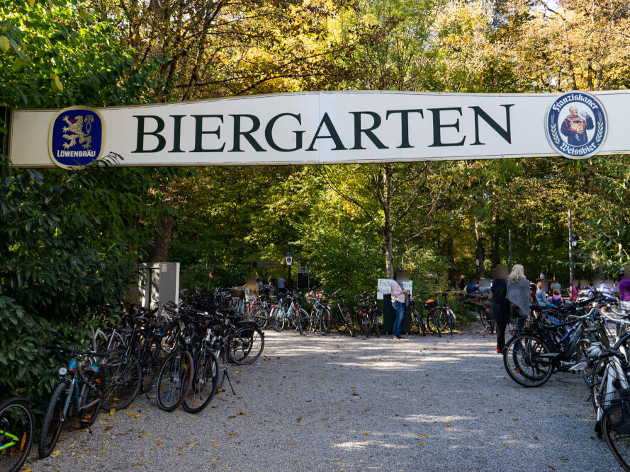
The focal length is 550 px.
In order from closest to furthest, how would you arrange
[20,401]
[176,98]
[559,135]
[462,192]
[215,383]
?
[20,401]
[559,135]
[215,383]
[176,98]
[462,192]

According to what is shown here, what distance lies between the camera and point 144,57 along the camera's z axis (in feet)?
32.4

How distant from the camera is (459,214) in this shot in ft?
56.2

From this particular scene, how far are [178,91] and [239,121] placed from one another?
7439mm

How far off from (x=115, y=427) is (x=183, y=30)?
328 inches

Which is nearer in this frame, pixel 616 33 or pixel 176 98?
pixel 176 98

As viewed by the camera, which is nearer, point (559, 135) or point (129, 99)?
point (559, 135)

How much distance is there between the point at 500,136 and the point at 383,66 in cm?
989

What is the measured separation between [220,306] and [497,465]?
22.4 ft

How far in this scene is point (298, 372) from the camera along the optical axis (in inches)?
348

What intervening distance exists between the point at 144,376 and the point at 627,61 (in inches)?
515

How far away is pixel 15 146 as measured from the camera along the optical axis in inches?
231

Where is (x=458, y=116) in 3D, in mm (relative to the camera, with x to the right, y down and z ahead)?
(1465, -1225, 5574)

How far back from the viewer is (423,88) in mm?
15045

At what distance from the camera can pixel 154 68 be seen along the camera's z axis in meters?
7.31

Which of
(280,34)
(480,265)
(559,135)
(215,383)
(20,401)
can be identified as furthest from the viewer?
(480,265)

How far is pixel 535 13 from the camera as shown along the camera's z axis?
2233 centimetres

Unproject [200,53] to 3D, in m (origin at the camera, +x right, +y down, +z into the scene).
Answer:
(-2.46, -3.94, 11.88)

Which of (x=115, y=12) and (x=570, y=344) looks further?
(x=115, y=12)

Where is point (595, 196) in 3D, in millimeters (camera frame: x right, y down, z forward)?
(9900, -1400, 19107)

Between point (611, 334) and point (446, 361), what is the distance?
2.81 m

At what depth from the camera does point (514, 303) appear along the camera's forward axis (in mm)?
9447

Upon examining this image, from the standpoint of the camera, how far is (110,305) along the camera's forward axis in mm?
6096
